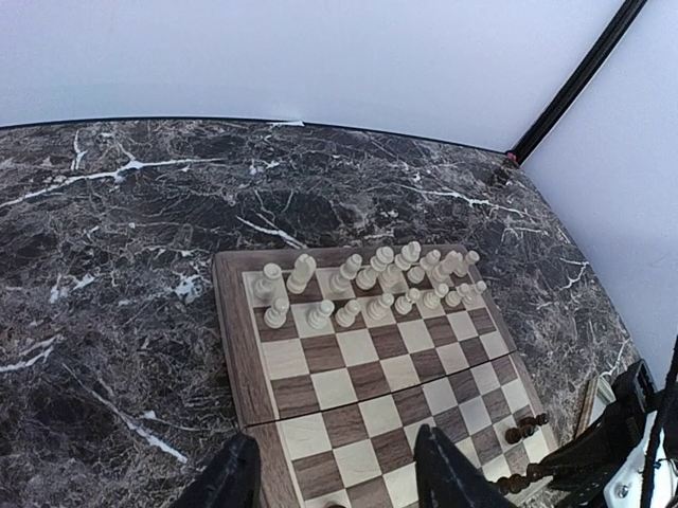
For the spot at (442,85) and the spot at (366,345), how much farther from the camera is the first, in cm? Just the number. 26.0
